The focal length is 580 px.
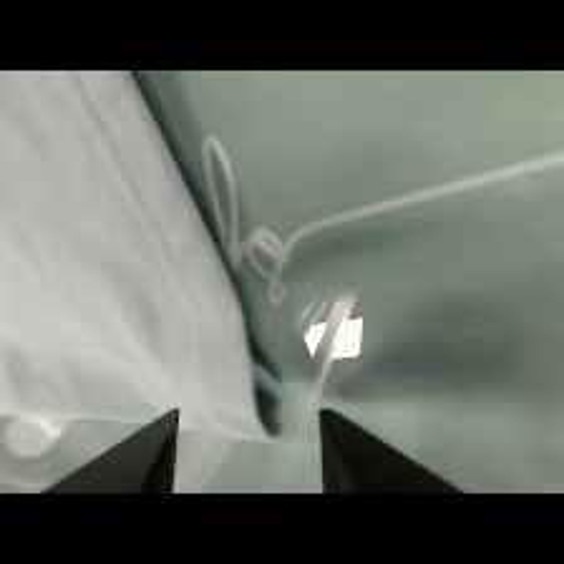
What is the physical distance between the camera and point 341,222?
0.476 feet

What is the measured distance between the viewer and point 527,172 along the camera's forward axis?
11.6cm

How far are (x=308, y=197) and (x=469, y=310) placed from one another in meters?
0.05

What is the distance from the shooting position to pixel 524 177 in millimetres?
117

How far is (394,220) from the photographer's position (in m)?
0.14

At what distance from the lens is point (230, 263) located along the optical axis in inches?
6.82

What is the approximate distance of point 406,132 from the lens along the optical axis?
0.404 feet

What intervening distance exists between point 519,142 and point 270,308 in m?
0.08

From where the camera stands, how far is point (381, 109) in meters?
0.12

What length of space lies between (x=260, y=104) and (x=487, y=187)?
54mm

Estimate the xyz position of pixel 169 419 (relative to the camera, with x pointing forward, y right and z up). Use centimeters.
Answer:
(18.2, -2.4, -3.3)

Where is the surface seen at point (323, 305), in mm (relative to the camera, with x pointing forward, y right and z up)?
(165, 23, 2)

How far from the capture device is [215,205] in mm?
162

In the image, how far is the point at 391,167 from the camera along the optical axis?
12.9 cm

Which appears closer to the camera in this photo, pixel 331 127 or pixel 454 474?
pixel 331 127

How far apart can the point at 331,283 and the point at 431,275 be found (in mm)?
28

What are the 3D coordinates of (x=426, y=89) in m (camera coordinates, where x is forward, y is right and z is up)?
(0.116, 0.036, 0.045)

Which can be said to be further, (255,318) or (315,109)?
(255,318)

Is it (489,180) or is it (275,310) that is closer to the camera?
(489,180)

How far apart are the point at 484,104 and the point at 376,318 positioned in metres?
0.06

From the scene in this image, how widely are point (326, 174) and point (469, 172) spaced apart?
3.3 centimetres
